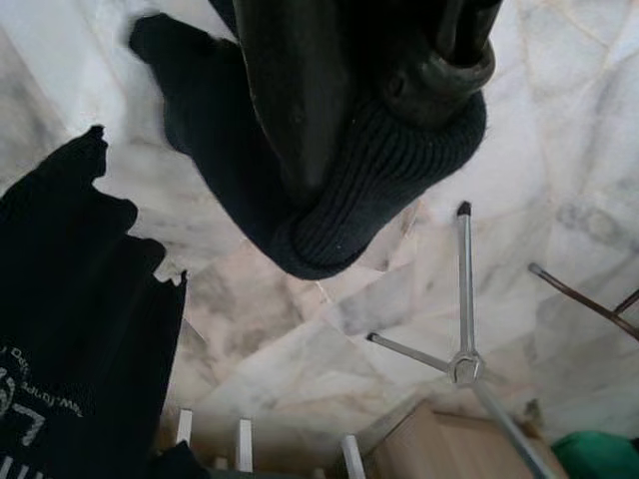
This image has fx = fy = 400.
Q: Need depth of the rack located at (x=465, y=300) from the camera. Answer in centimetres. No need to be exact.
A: From the lens, the rack located at (x=465, y=300) is about 81 cm away.
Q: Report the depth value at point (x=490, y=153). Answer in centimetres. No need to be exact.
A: Point (x=490, y=153) sits 84 cm from the camera.
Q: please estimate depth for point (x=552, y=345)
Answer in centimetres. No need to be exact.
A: Point (x=552, y=345) has a depth from the camera of 123 cm.
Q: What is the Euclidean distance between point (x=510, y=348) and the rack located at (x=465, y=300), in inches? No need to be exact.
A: The distance from point (x=510, y=348) to the rack located at (x=465, y=300) is 21 in.
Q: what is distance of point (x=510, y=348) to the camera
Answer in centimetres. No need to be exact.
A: Along the camera's viewing axis, point (x=510, y=348) is 120 cm out.
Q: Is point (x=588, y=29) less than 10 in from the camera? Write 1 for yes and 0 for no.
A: 0
